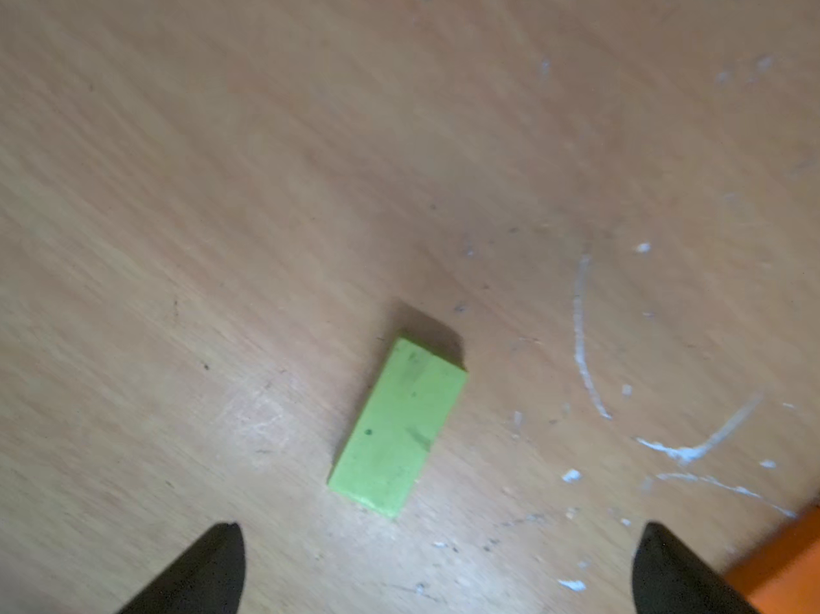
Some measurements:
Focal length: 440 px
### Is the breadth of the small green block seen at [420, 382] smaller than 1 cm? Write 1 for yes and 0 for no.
0

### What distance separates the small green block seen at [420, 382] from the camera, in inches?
~6.5 in

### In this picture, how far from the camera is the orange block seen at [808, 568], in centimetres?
~18.5 cm

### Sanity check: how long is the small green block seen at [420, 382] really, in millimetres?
~61 mm

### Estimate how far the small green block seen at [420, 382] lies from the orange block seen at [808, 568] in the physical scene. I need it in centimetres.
~18.3 cm

